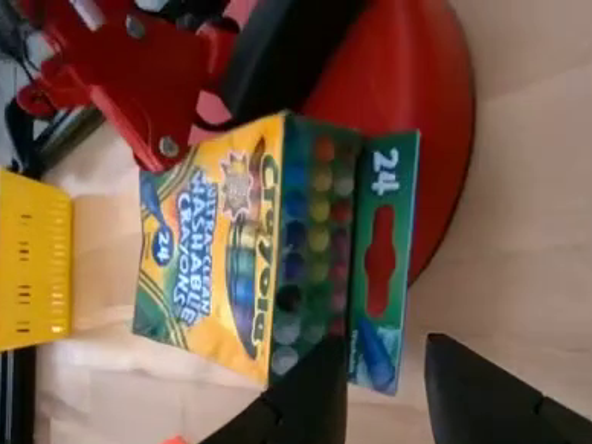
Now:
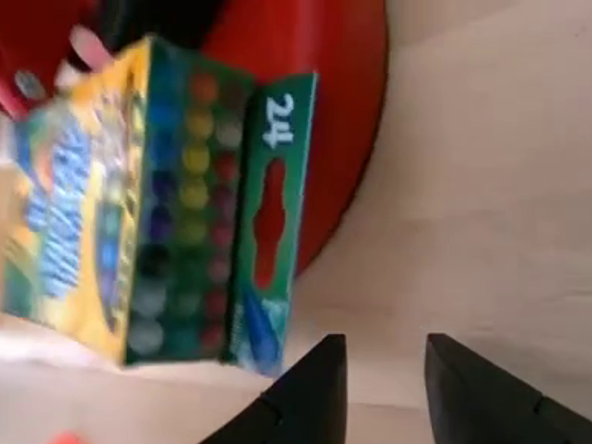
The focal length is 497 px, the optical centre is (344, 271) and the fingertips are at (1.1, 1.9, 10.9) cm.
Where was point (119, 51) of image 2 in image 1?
[251, 119]
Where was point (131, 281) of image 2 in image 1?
[271, 315]
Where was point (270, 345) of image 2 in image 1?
[386, 367]
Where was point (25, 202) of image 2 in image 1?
[154, 240]
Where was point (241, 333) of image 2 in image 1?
[358, 355]
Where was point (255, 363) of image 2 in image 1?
[372, 382]
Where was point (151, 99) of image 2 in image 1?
[285, 164]
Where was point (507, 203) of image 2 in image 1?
out of view
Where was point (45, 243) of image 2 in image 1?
[176, 277]
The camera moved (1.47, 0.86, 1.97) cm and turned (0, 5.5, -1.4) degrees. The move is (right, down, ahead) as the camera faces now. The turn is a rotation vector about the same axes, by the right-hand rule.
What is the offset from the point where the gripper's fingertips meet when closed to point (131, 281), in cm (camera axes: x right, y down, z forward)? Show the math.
In image 1: (271, 315)
Lens distortion: small
With the camera's turn undone = (271, 315) rotated by (0, -5.5, 1.4) degrees = (220, 313)
Parallax in x = 220 − 131 = 89 px
Pixels from centre = 220 − 344 = -124 px
Depth = (focal length × move right − pixels from centre × move ahead) / parallax = (497 × 1.47 − (-124) × 1.97) / 89 = (730.59 − (-244.28)) / 89 = 974.87 / 89 = 11.0 cm
Right of the camera = (x − centre x) × depth / focal length = (131 − 344) × 11.0 / 497 = -4.7 cm
Down from the camera = (y − centre y) × depth / focal length = (281 − 271) × 11.0 / 497 = 0.2 cm
Offset = (right, down, depth) − fingertips = (-4.7, 0.2, 11.0) − (1.1, 1.9, 10.9) = (-5.8, -1.7, 0.1) cm
Between the fingers? no
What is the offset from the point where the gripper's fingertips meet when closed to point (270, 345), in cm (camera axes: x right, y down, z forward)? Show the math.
In image 1: (386, 367)
Lens distortion: small
With the camera's turn undone = (386, 367) rotated by (0, -5.5, 1.4) degrees = (336, 367)
Parallax in x = 336 − 270 = 66 px
Pixels from centre = 336 − 344 = -8 px
Depth = (focal length × move right − pixels from centre × move ahead) / parallax = (497 × 1.47 − (-8) × 1.97) / 66 = (730.59 − (-15.76)) / 66 = 746.35 / 66 = 11.3 cm
Right of the camera = (x − centre x) × depth / focal length = (270 − 344) × 11.3 / 497 = -1.7 cm
Down from the camera = (y − centre y) × depth / focal length = (345 − 271) × 11.3 / 497 = 1.7 cm
Offset = (right, down, depth) − fingertips = (-1.7, 1.7, 11.3) − (1.1, 1.9, 10.9) = (-2.8, -0.2, 0.4) cm
Between the fingers? maybe
